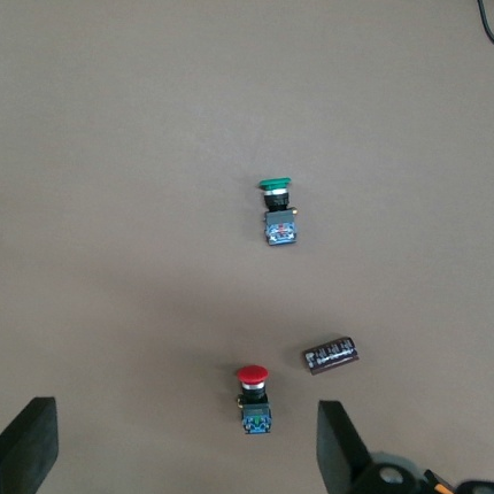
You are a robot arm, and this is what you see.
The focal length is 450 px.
What is the current distance between the fingertips and the red button @ (249,375)? Use a full sentence.
=> From the fingertips, the distance to the red button @ (249,375) comes to 400 mm.
